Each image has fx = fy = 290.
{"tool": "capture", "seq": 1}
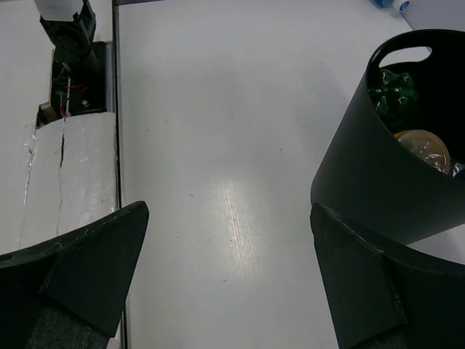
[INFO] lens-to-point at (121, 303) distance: 11.8 centimetres
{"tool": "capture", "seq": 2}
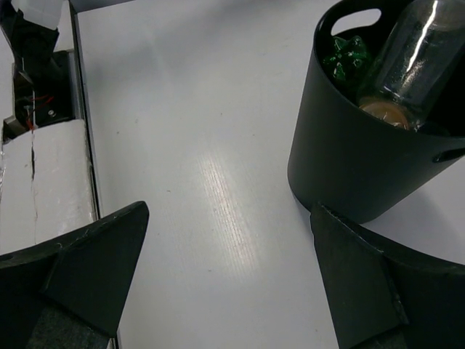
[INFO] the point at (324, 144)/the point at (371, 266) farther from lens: the point at (324, 144)
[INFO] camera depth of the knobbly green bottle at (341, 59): 31.5 centimetres
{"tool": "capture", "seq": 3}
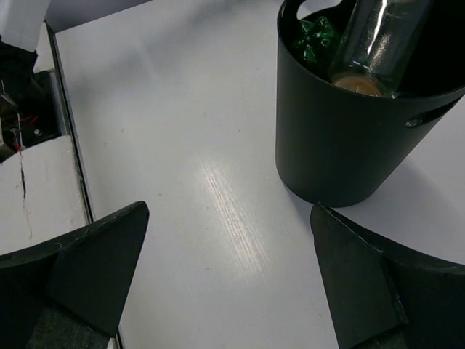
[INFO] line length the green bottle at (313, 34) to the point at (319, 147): 12.8 centimetres
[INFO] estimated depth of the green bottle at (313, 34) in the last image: 31.8 centimetres
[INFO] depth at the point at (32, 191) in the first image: 47.0 centimetres
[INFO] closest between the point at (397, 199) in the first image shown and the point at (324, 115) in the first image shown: the point at (397, 199) in the first image shown
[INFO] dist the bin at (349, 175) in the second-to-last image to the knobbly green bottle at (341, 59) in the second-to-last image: 13.0 centimetres
